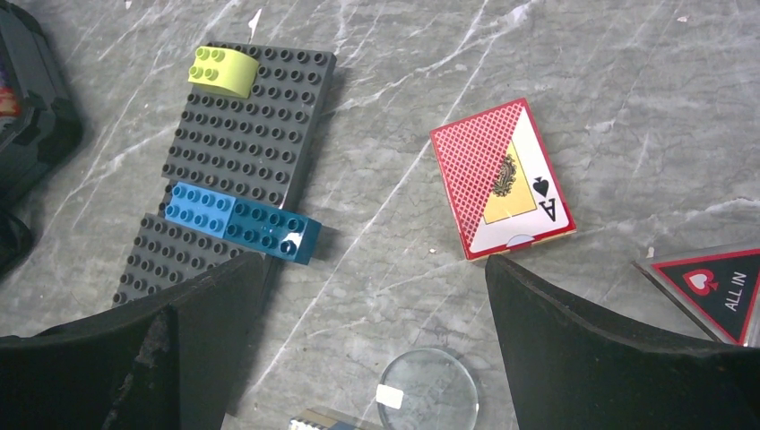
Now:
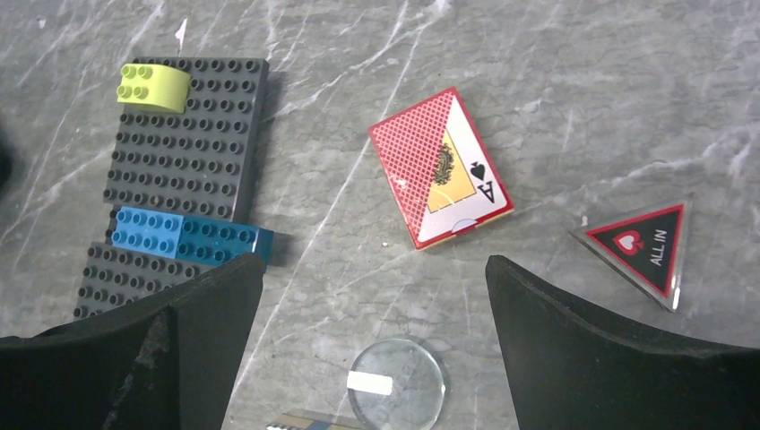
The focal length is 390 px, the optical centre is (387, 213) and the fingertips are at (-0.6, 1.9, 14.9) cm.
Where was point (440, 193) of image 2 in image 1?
[498, 205]
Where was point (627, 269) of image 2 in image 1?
[696, 310]
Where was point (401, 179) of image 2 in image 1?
[459, 186]
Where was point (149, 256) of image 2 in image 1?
[197, 233]
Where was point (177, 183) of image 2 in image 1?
[233, 165]
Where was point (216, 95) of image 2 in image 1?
[281, 84]
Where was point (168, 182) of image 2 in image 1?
[224, 163]
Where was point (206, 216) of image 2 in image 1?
[257, 200]
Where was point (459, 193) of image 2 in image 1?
[518, 207]
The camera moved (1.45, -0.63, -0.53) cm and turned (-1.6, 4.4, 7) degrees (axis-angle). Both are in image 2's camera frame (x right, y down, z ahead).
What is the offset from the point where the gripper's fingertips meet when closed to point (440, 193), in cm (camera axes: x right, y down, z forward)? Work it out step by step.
Same point in image 1: (498, 205)
Lens distortion: small
Corrected for the turn = (498, 205) rotated by (1.6, -4.4, -7) degrees = (464, 183)
Shift in x = 464 − 440 = 24 px
Pixels from centre = 464 − 387 = 77 px
Depth = (focal length × move right − pixels from centre × move ahead) ÷ shift = (390 × 1.45 − 77 × (-0.53)) ÷ 24 = (565.5 − (-40.81)) ÷ 24 = 606.31 ÷ 24 = 25.3 cm
Right of the camera = (x − centre x) × depth ÷ focal length = (440 − 387) × 25.3 ÷ 390 = 3.4 cm
Down from the camera = (y − centre y) × depth ÷ focal length = (193 − 213) × 25.3 ÷ 390 = -1.3 cm
Offset = (right, down, depth) − fingertips = (3.4, -1.3, 25.3) − (-0.6, 1.9, 14.9) = (4.0, -3.2, 10.4) cm
Between the fingers? no
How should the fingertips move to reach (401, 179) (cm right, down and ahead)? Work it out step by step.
Same point in image 1: (459, 186)
Lens distortion: small
Corrected for the turn = (459, 186) rotated by (1.6, -4.4, -7) degrees = (424, 169)
Shift in x = 424 − 401 = 23 px
Pixels from centre = 424 − 387 = 37 px
Depth = (focal length × move right − pixels from centre × move ahead) ÷ shift = (390 × 1.45 − 37 × (-0.53)) ÷ 23 = (565.5 − (-19.61)) ÷ 23 = 585.11 ÷ 23 = 25.4 cm
Right of the camera = (x − centre x) × depth ÷ focal length = (401 − 387) × 25.4 ÷ 390 = 0.9 cm
Down from the camera = (y − centre y) × depth ÷ focal length = (179 − 213) × 25.4 ÷ 390 = -2.2 cm
Offset = (right, down, depth) − fingertips = (0.9, -2.2, 25.4) − (-0.6, 1.9, 14.9) = (1.5, -4.1, 10.5) cm
Between the fingers? no
